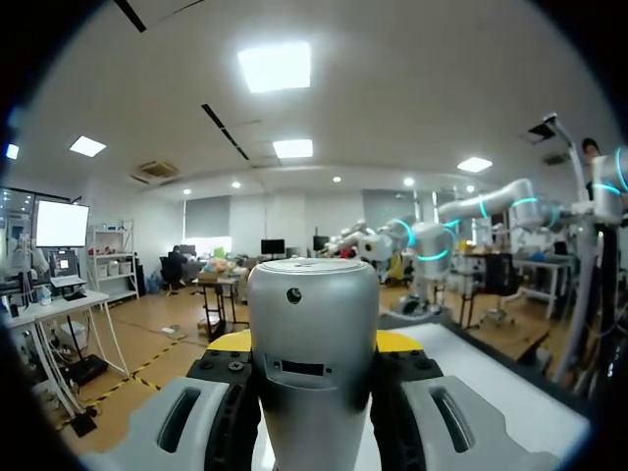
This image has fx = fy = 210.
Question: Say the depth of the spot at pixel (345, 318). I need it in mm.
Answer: 68 millimetres

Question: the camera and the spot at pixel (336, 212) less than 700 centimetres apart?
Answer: yes

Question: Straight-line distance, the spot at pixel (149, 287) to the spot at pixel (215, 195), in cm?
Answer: 287.8 centimetres

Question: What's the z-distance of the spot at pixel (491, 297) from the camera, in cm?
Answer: 272.1 centimetres

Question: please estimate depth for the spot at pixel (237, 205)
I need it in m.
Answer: 4.822 metres

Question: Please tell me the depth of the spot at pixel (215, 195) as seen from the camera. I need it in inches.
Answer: 188.3 inches

